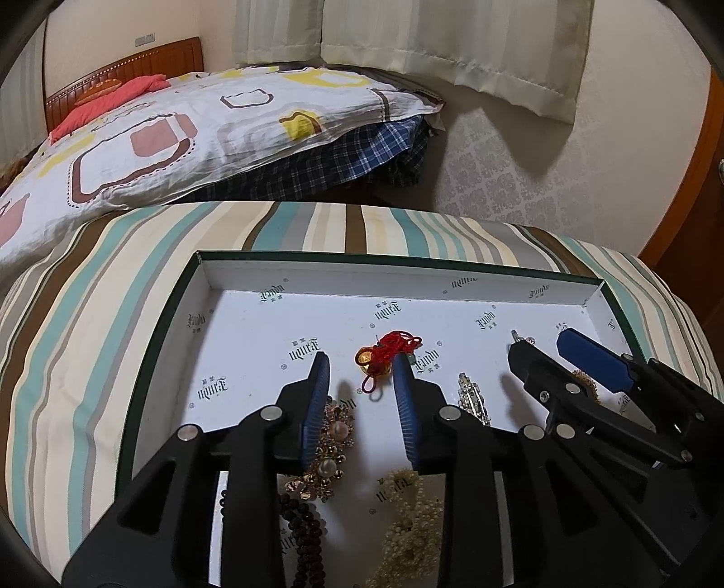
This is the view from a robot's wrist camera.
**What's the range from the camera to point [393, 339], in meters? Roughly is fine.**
0.16

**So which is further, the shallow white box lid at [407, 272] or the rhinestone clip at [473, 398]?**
shallow white box lid

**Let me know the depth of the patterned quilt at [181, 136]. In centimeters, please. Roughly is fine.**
37

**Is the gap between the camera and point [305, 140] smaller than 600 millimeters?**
yes

